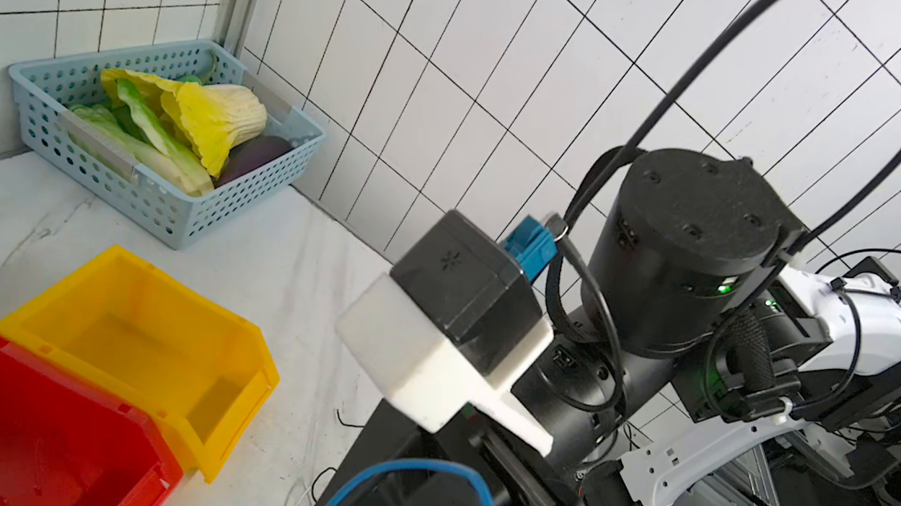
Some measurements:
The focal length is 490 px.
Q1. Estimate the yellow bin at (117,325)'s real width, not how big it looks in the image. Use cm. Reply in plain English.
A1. A grasp on the yellow bin at (117,325) requires a jaw opening of about 10.8 cm.

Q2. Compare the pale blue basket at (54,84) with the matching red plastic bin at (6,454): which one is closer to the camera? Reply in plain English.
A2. Of the pale blue basket at (54,84) and the matching red plastic bin at (6,454), the lower depth value goes to the matching red plastic bin.

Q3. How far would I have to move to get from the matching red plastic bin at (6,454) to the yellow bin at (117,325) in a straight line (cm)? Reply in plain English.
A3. The segment joining the matching red plastic bin at (6,454) and the yellow bin at (117,325) has a length of 13.3 cm.

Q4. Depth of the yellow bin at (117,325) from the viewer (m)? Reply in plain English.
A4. The yellow bin at (117,325) has a depth from the camera of 0.465 m.

